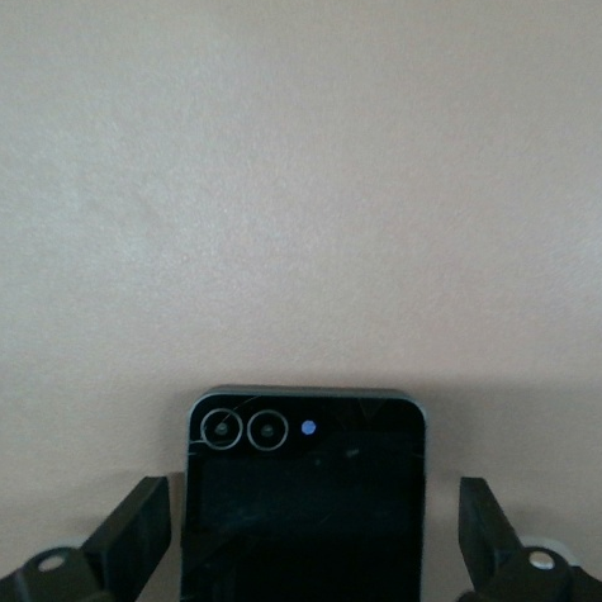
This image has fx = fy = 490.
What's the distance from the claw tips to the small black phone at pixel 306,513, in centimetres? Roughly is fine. 2 cm.
